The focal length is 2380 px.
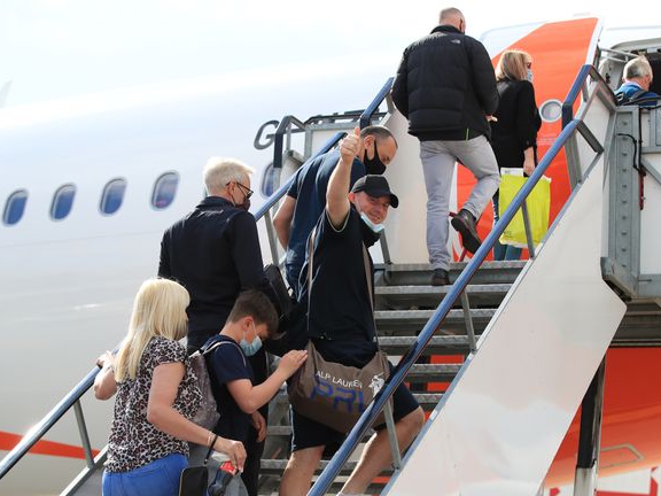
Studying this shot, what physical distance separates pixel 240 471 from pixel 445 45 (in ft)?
13.4

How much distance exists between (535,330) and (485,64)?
1.70m

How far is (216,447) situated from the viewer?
25.4ft

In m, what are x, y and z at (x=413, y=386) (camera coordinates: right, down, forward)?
(0.43, 0.71, 12.31)

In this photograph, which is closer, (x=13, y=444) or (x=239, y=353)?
(x=239, y=353)

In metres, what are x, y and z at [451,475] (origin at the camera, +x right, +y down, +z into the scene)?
(0.45, 0.85, 8.90)

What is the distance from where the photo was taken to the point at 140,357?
784 cm

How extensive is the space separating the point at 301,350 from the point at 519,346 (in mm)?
1501

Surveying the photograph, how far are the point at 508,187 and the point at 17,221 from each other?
7326mm

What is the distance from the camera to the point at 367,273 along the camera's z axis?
901 centimetres

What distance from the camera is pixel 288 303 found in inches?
370

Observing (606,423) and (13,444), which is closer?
(606,423)

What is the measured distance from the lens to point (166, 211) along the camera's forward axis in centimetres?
1775

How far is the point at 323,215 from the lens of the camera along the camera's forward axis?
29.8 ft

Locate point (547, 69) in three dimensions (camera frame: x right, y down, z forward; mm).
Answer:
(1448, -1188, 15857)

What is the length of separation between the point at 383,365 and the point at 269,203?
9.83 feet

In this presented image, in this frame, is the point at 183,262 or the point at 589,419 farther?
the point at 589,419

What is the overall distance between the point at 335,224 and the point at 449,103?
2.58m

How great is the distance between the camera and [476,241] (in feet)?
37.0

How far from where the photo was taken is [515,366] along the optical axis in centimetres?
987

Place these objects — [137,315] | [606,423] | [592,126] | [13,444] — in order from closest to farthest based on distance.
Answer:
[137,315] < [592,126] < [606,423] < [13,444]

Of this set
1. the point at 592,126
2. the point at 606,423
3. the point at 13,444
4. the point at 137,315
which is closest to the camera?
the point at 137,315

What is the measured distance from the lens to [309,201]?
10.4 m
